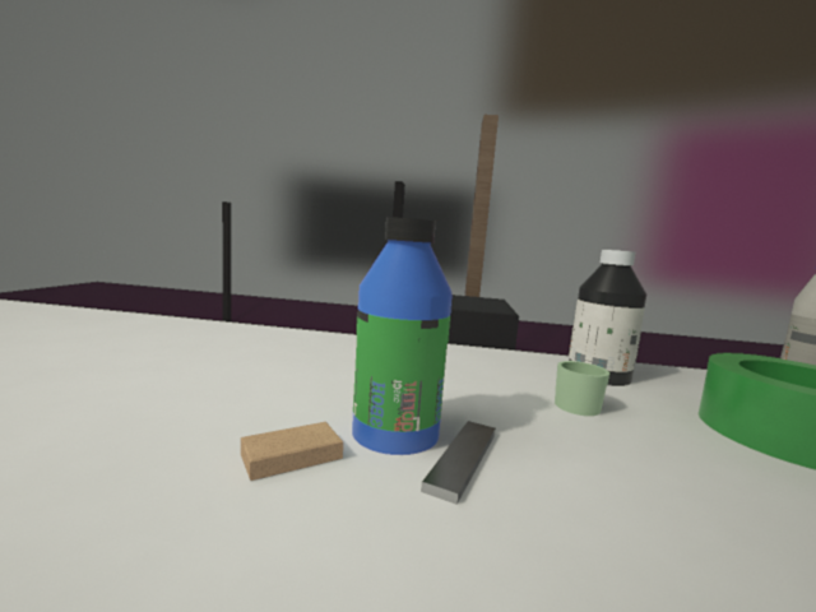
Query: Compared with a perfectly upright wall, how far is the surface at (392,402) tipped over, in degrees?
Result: 0°
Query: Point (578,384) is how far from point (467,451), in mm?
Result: 125 mm
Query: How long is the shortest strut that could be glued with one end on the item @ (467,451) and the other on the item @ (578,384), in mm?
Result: 83 mm
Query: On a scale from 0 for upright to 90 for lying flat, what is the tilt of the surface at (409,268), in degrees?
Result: 30°
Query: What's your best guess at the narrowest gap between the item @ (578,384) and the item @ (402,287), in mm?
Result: 114 mm
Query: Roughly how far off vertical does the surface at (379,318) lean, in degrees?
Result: 1°
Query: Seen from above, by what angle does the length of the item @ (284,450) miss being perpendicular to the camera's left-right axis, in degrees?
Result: 58°
